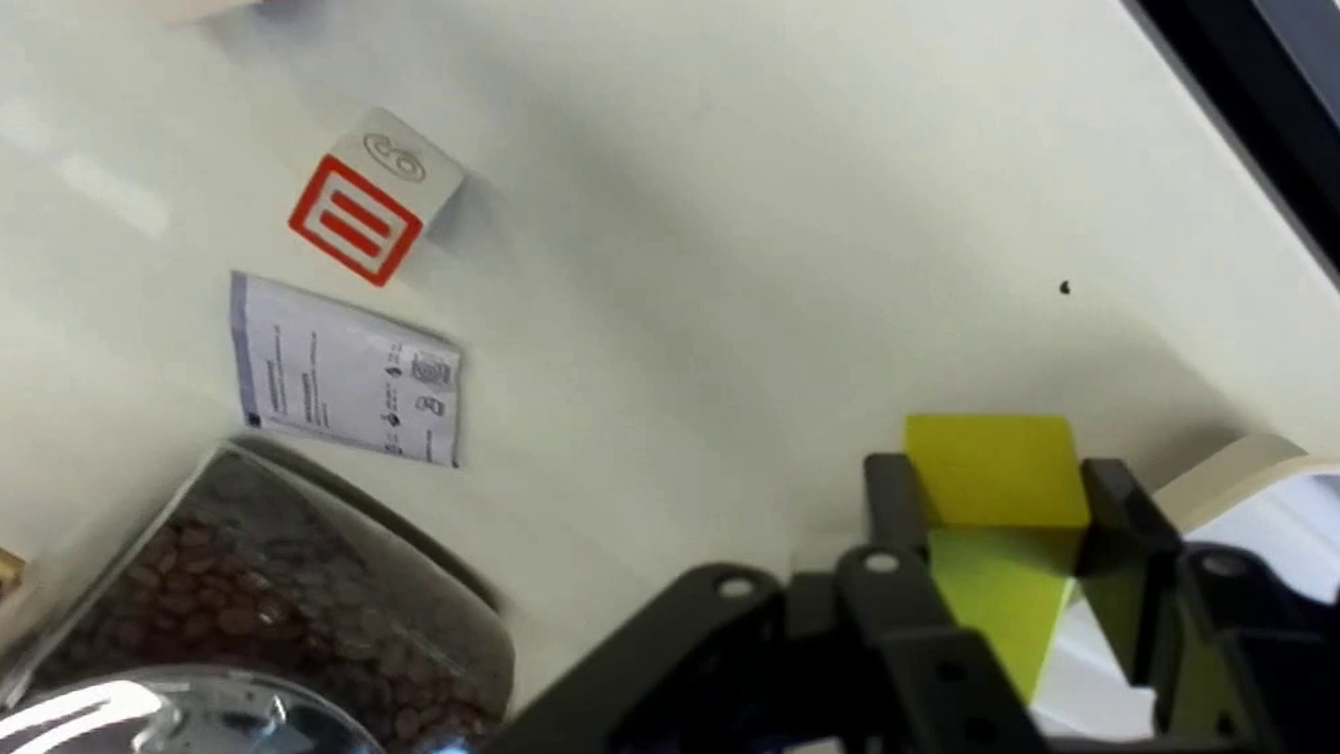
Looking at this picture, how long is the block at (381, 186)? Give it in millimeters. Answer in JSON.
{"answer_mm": 42}
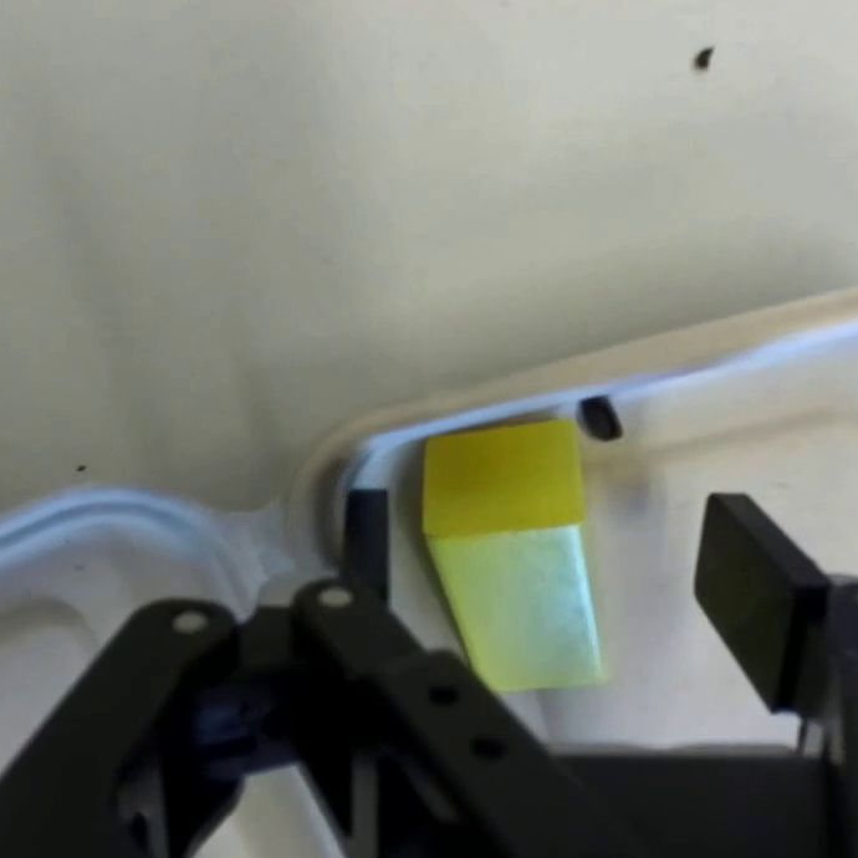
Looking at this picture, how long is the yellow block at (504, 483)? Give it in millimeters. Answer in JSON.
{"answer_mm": 54}
